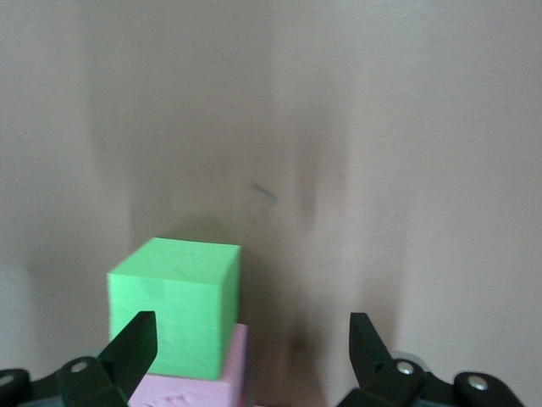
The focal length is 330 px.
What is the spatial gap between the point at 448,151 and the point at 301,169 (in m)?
0.091

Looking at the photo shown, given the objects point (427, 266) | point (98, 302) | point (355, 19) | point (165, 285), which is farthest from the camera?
point (98, 302)

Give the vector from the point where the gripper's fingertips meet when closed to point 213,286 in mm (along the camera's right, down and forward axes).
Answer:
(-20, -22, 4)

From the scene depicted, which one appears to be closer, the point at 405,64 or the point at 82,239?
the point at 405,64

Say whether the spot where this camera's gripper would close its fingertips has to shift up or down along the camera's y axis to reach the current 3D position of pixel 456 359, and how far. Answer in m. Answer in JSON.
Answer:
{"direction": "down", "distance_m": 0.047}

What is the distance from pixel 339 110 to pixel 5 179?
23.2 cm

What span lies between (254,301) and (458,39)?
20.9 cm

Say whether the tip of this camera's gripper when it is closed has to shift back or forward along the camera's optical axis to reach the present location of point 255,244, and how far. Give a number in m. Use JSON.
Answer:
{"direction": "forward", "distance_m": 0.060}

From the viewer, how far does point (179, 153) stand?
0.214 m

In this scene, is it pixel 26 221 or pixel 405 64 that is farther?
pixel 26 221

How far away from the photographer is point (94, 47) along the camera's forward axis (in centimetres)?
20.3

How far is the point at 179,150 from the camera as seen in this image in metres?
0.214

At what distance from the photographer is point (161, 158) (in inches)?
8.51

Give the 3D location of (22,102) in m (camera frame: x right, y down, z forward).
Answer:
(-0.165, -0.069, 0.214)

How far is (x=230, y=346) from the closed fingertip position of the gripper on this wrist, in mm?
59

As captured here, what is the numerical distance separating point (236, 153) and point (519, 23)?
0.178m

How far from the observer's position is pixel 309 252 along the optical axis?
0.223 m

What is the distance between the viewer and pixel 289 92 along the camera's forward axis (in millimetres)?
201

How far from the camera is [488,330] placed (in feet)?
0.744

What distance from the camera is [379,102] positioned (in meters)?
0.199

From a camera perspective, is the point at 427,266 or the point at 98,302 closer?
the point at 427,266

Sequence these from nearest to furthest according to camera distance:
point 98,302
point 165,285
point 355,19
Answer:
point 165,285 < point 355,19 < point 98,302

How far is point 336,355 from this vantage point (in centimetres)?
23.9

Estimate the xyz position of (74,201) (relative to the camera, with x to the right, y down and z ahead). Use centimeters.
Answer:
(-13.9, -0.4, 22.7)

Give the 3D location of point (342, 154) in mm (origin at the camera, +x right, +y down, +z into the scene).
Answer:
(43, -33, 207)

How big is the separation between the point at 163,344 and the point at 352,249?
0.424ft

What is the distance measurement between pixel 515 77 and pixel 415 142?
66 millimetres
